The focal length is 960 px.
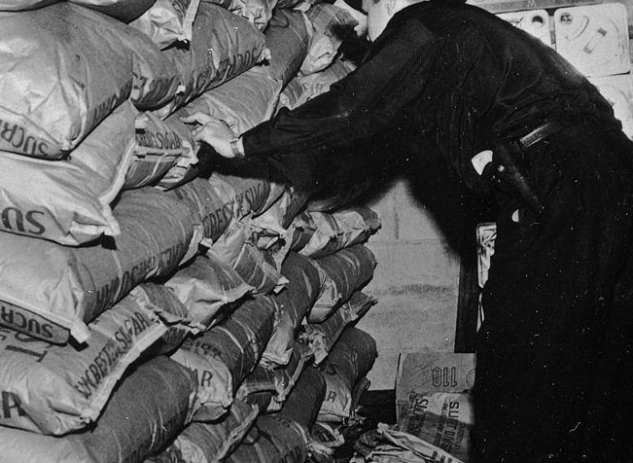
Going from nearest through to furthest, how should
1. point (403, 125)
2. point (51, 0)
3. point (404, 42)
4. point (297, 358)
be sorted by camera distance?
point (51, 0) < point (404, 42) < point (297, 358) < point (403, 125)

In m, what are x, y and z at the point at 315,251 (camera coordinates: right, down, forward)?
(0.00, 0.07, 3.42)

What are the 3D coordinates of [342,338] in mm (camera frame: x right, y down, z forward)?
(106, 428, 3846)

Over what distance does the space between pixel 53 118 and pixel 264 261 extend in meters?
1.06

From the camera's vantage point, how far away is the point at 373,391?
413 centimetres

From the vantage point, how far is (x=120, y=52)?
2.04 m

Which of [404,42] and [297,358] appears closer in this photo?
[404,42]

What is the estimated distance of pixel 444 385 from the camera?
3818mm

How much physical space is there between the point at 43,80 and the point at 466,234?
8.22 feet

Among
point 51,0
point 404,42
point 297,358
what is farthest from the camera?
point 297,358

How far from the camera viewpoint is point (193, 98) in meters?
2.55

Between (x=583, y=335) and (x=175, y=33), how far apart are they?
1217 mm

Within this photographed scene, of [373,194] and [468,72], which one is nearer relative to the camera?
[468,72]

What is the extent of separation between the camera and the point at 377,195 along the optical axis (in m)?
4.03

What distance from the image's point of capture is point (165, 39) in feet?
7.38

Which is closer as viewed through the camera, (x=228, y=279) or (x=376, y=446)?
(x=228, y=279)

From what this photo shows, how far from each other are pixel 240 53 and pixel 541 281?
3.33ft

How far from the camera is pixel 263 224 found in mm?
2822

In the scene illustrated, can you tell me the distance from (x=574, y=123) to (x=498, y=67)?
0.78 feet

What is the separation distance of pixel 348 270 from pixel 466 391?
66 cm

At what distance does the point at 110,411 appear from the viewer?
2.00 metres

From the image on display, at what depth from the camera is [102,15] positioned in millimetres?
2113

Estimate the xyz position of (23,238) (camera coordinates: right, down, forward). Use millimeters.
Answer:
(-575, 15, 1934)
